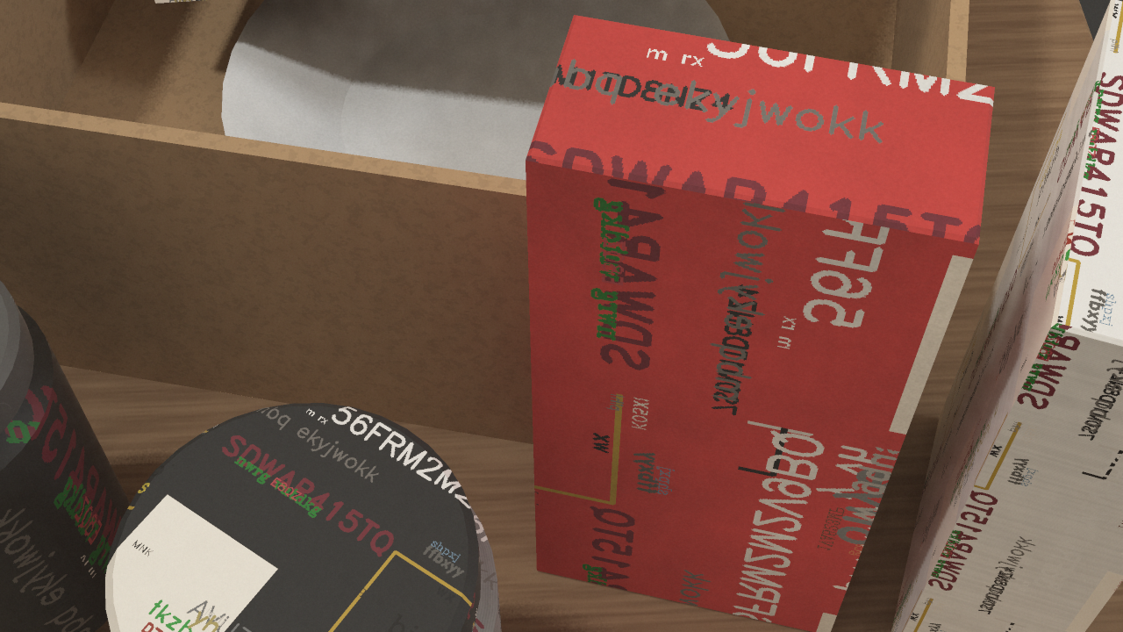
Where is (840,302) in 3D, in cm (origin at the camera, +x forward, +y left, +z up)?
(29.5, -5.5, 0.3)

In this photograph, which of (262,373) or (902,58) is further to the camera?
(902,58)

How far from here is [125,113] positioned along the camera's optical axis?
53.0cm

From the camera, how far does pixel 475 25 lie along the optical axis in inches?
21.63

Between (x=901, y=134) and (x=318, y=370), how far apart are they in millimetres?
217

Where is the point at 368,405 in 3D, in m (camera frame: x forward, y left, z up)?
(0.457, 0.059, -0.028)

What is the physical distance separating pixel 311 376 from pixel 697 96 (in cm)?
19.7

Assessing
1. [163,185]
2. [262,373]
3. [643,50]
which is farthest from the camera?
[262,373]

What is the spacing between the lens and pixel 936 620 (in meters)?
0.375

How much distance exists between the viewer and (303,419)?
1.033 ft

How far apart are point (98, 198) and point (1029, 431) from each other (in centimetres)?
24.2

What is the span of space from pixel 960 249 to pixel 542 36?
0.298m

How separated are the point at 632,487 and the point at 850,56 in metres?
0.235

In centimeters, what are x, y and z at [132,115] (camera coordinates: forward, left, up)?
(52.9, 15.3, 7.1)

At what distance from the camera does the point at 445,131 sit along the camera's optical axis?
1.706ft

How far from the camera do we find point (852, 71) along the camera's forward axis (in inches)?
11.59

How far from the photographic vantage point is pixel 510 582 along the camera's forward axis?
1.413ft

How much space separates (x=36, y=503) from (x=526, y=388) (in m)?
0.139

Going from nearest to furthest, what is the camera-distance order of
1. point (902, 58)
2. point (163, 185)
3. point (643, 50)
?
1. point (643, 50)
2. point (163, 185)
3. point (902, 58)

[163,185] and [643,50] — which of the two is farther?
[163,185]

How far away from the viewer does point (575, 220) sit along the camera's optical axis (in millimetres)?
294

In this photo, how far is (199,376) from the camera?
46.1 cm
